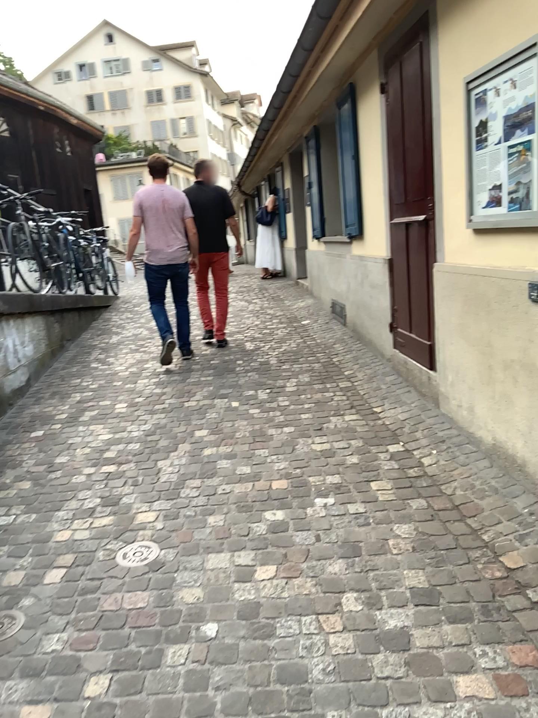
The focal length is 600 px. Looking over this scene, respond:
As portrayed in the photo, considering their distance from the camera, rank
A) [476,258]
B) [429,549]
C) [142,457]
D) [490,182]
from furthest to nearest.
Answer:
[142,457]
[476,258]
[490,182]
[429,549]

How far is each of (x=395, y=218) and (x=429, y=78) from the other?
3.22ft

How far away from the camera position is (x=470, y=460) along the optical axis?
3129 millimetres

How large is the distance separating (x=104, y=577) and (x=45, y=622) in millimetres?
291

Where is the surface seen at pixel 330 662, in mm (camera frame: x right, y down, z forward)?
(194, 976, 1915)

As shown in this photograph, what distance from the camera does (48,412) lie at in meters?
4.49

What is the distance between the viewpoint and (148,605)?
7.38ft

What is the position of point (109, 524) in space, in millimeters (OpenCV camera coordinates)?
(-766, 797, 2846)

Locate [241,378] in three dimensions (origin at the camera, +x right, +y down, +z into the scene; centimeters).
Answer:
(-24, 18, 493)

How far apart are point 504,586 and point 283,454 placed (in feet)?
4.98

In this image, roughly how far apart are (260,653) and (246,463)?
1.48 m

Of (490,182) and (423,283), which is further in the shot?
(423,283)

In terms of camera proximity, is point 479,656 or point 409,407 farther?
point 409,407

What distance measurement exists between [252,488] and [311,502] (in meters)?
0.35

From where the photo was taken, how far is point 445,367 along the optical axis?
360cm

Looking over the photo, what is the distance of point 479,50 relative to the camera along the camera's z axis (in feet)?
9.13

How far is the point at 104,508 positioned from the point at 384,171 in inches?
125

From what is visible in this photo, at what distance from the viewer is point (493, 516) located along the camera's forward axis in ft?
8.60

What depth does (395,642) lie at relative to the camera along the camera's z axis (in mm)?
1978

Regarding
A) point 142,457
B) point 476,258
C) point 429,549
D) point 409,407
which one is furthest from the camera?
point 409,407

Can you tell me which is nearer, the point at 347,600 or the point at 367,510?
the point at 347,600

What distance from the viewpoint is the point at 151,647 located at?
2.04 m

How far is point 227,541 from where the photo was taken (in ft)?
8.62
